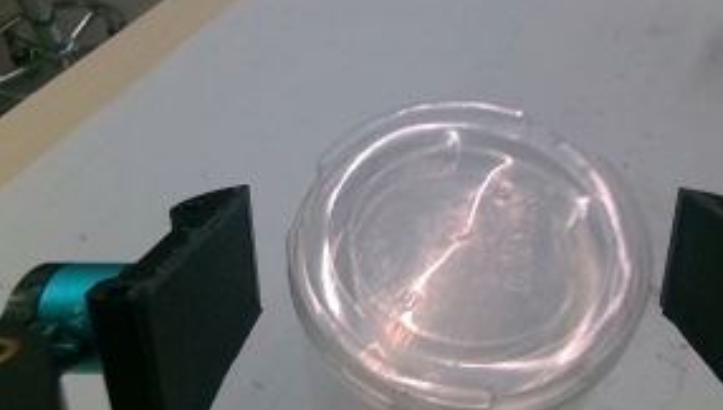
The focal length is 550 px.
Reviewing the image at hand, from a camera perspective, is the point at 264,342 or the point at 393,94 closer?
the point at 264,342

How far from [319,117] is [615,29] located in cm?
23.5

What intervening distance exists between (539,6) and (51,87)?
1.188 ft

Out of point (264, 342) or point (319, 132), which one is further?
point (319, 132)

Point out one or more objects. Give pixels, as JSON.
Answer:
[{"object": "clear plastic lid", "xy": [468, 254]}]

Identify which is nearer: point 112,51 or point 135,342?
point 135,342

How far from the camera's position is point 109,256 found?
29.0 cm

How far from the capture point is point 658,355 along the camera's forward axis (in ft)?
0.80

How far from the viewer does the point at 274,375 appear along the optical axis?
9.76 inches

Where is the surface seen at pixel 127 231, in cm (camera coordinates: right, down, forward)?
(-12.2, 1.4, 29.9)

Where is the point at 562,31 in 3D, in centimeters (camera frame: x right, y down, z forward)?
(14.9, -12.9, 39.5)

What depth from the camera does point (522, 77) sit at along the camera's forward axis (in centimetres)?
36.5

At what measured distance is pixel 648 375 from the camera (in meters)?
0.24

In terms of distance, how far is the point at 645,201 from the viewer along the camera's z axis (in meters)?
0.30

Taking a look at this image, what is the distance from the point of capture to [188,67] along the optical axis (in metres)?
0.38

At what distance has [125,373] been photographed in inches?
2.79

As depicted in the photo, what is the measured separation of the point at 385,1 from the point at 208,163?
0.20m

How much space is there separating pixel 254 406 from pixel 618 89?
29.8cm
